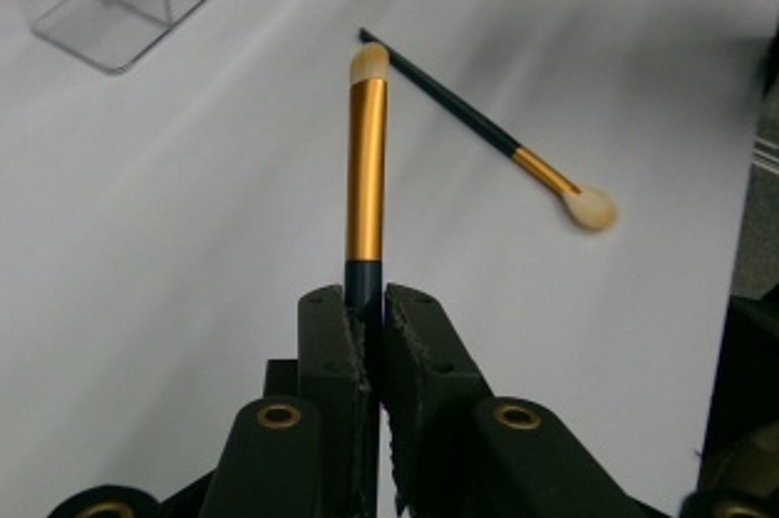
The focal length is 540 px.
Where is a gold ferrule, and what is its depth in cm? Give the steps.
Location: (365, 90)
Edges: (363, 259), (368, 81)
Size in pixels = sqrt((368 - 363)**2 + (259 - 81)**2) = 178 px
Actual size ~ 3.0 cm
Distance = focal length * actual size / size in pixels = 540 * 3.0 / 178 = 9.1 cm
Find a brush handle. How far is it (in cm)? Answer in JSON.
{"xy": [455, 105], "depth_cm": 27.0}
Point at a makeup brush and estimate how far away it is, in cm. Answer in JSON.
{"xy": [589, 204], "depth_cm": 24.7}
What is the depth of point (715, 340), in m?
0.23
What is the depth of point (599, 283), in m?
0.24
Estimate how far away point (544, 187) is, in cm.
25.9
